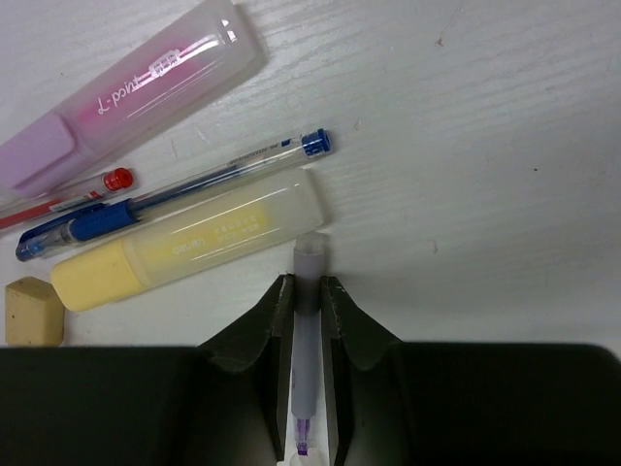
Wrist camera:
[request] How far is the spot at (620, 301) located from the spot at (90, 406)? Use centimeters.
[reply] My estimate is 16.0 cm.
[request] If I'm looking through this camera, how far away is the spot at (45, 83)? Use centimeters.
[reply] Close to 15.0 cm.
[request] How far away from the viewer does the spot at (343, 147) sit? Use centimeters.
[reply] About 13.4 cm from the camera.
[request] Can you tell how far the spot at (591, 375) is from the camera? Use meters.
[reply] 0.032 m or so.
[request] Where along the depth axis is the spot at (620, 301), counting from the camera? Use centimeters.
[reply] That's 12.9 cm.
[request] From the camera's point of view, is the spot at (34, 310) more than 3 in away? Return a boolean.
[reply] True
